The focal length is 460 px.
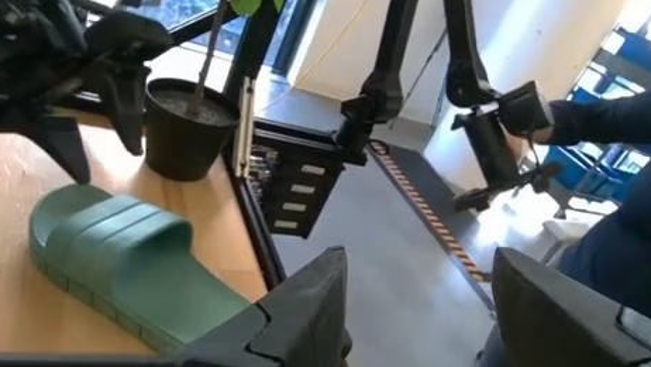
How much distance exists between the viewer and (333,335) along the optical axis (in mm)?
87

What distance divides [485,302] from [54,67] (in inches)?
86.29

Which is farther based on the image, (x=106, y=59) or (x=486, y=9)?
(x=486, y=9)

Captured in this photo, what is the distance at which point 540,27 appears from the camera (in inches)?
117.63

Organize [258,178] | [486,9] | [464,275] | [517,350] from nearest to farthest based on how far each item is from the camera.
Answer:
[517,350] → [258,178] → [464,275] → [486,9]

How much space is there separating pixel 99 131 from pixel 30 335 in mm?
335

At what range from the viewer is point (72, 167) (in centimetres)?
42.5

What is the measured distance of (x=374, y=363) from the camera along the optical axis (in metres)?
1.59

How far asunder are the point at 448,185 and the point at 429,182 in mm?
228

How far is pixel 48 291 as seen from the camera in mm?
408

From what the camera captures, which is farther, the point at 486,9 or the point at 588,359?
the point at 486,9

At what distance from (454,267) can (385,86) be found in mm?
1800

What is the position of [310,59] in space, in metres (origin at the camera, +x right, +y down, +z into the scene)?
(-0.094, -0.856, 3.202)

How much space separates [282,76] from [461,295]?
6.589ft

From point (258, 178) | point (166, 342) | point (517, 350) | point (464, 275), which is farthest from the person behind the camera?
point (464, 275)

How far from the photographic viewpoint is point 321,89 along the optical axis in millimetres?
3359

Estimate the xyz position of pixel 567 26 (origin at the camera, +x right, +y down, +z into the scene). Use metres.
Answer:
(1.610, -1.049, 2.898)

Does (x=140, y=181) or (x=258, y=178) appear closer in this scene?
(x=140, y=181)

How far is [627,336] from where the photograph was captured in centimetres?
6.0

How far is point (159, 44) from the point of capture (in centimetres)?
39.6

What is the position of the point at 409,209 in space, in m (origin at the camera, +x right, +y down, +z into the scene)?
(0.517, 0.159, 2.756)

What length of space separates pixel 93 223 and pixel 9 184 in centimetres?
14.6

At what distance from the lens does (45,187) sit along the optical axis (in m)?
0.51
